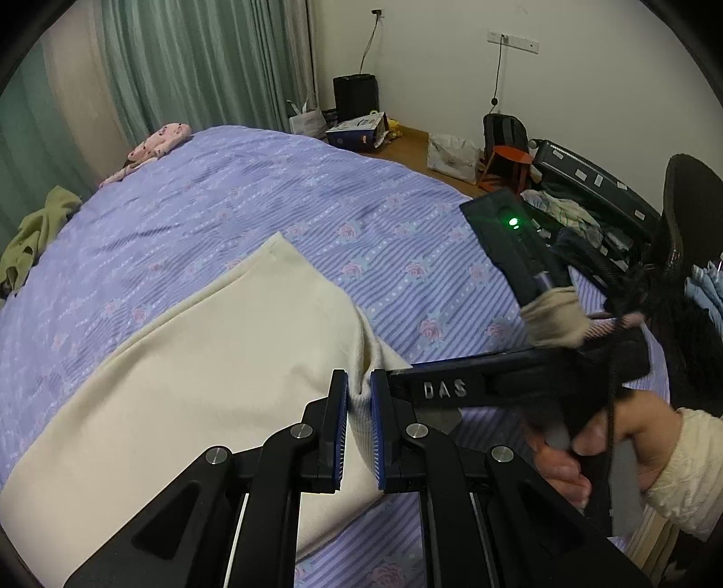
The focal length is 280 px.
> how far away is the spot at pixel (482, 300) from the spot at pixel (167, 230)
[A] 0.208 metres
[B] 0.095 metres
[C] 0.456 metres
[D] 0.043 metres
C
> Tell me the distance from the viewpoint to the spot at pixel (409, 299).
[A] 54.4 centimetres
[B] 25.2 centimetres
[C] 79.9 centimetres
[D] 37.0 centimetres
B
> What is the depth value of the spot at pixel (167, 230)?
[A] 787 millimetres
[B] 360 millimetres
B
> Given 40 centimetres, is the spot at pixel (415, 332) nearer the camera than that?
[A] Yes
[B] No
A
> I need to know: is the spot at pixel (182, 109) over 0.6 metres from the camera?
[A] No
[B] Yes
B
